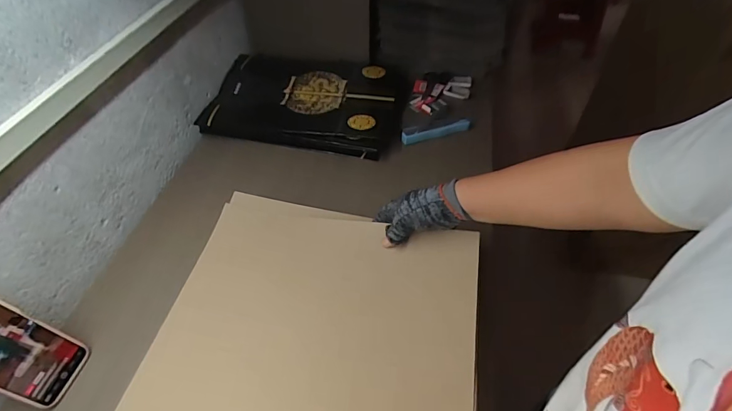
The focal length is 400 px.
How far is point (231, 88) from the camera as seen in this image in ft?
2.80

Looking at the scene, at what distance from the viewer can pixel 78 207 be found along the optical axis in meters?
0.58

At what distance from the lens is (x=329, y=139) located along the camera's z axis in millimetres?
771

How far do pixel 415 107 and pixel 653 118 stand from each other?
541 millimetres

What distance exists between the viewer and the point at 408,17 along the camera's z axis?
879 millimetres

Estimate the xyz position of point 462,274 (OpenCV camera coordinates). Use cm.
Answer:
(14.5, 10.4, 59.8)

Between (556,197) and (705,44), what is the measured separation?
25.84 inches

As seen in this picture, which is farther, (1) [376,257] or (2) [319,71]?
(2) [319,71]

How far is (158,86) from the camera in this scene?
70.1 cm

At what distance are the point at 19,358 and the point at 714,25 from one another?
1.22 m

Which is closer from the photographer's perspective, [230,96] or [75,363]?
[75,363]

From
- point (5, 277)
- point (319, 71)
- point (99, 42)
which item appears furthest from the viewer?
point (319, 71)

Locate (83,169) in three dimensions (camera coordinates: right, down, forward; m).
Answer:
(-0.413, -0.053, 0.581)

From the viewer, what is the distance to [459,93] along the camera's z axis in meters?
0.90

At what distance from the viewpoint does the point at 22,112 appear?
471mm

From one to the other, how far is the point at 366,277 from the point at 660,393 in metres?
0.43

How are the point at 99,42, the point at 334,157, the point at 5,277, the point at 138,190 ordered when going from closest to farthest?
the point at 5,277
the point at 99,42
the point at 138,190
the point at 334,157

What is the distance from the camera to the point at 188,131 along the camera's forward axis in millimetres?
800

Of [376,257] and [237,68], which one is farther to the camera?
[237,68]

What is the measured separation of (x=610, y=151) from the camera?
15.54 inches

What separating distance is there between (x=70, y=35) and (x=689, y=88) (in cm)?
111.9

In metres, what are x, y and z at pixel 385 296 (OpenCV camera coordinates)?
(0.031, 0.143, 0.629)

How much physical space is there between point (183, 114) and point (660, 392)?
0.82 metres
